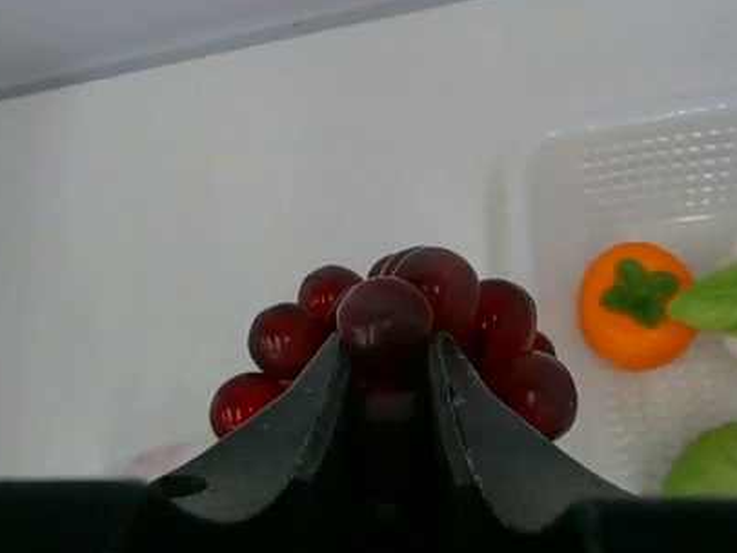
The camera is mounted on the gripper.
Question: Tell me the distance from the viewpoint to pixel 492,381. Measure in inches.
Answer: 6.2 inches

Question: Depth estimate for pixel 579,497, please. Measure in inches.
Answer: 2.7 inches

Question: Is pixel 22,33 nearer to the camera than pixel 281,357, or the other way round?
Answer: pixel 281,357

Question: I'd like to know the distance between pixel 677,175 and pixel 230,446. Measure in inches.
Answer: 18.8 inches

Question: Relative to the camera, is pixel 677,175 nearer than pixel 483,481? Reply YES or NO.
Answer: NO

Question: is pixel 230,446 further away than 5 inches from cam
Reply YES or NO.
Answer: NO

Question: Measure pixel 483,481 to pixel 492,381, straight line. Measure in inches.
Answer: 3.3 inches

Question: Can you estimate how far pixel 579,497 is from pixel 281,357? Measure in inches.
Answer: 4.2 inches

